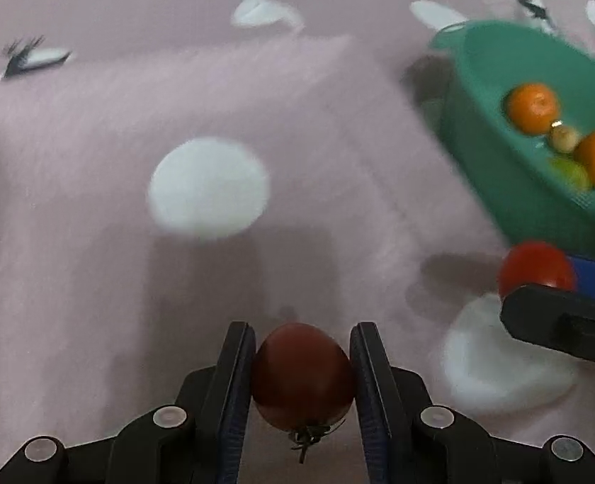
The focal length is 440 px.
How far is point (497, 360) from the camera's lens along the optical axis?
0.609 feet

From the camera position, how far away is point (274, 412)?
0.347 ft

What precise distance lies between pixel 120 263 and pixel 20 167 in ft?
0.310

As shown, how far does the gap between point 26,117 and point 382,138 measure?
0.734 ft

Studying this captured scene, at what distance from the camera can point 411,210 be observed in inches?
9.01

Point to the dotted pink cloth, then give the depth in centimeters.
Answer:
(81, 191), 22.8 centimeters

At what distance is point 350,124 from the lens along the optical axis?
0.264 meters

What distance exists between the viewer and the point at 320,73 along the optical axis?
0.288m

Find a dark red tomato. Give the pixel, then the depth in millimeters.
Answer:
(302, 384), 105 millimeters

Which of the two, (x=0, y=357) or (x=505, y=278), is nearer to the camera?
(x=505, y=278)

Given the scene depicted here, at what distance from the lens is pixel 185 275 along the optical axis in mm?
214

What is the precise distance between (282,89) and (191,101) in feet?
0.203

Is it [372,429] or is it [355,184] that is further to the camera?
[355,184]

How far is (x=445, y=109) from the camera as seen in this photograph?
0.259 meters

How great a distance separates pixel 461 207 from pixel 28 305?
0.755 feet

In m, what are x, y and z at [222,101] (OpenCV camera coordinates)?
(-0.050, -0.091, 0.272)

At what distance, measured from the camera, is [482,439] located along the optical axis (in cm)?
7.1

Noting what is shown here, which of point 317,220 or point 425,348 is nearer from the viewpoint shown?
point 425,348

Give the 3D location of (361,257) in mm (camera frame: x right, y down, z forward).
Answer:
(33, 8, 226)
